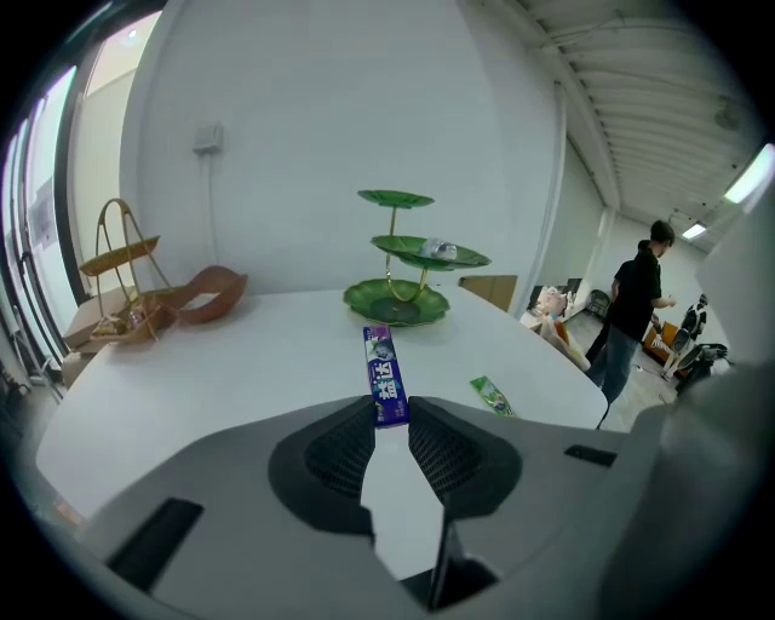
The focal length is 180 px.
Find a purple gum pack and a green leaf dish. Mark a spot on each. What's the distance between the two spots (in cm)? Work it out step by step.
Purple gum pack: at (385, 384), depth ≈ 11.7 cm
Green leaf dish: at (369, 298), depth ≈ 47.2 cm
Difference across the image ≈ 9.0 cm
Depth difference = 47.2 - 11.7 = 35.5 cm
Total distance = √(difference across the image² + depth difference²) = √(9.0² + 35.5²) = 36.6 cm
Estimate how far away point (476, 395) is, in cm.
25.3
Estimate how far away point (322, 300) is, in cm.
48.9
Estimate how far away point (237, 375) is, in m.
0.237
